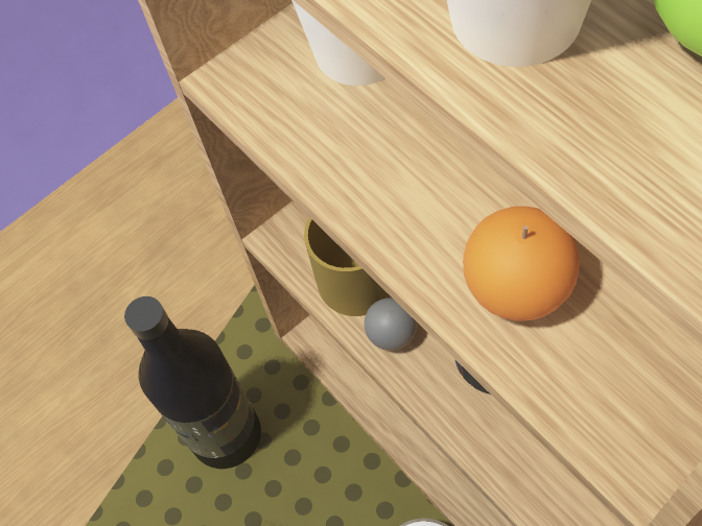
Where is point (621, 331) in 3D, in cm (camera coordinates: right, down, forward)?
(15.3, 3.9, 53.4)

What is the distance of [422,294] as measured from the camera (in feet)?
1.825

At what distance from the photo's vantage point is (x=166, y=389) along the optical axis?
0.807 meters

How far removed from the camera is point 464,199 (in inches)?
22.99

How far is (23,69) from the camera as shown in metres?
2.165

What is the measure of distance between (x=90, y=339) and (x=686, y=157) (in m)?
0.858

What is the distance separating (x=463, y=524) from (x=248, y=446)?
229 mm

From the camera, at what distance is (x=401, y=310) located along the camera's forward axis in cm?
75.0

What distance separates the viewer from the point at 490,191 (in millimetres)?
585

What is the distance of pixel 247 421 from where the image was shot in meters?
0.935

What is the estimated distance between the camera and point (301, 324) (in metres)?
1.041

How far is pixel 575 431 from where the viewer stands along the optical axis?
0.509 metres

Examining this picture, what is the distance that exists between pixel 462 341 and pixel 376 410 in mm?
460

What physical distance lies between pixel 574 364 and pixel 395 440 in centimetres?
46.6

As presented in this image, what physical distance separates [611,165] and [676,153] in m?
0.023

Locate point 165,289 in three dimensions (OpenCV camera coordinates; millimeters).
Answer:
(-213, 31, 1093)

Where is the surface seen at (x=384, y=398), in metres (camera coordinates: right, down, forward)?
(0.036, 0.142, 0.991)

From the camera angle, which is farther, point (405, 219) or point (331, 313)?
point (331, 313)

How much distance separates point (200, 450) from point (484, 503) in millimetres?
284
